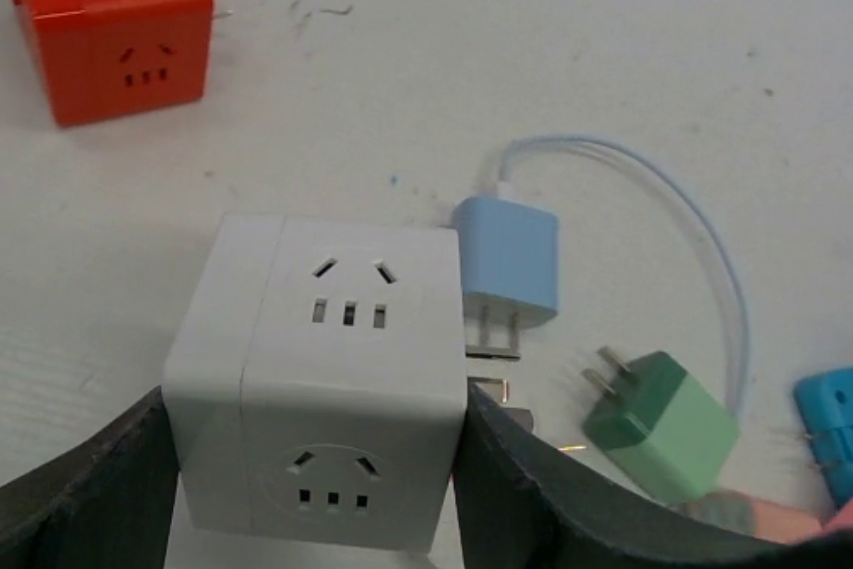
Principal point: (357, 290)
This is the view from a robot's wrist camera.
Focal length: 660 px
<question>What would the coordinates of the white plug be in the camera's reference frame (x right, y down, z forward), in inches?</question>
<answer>-0.3, 0.7, 4.9</answer>
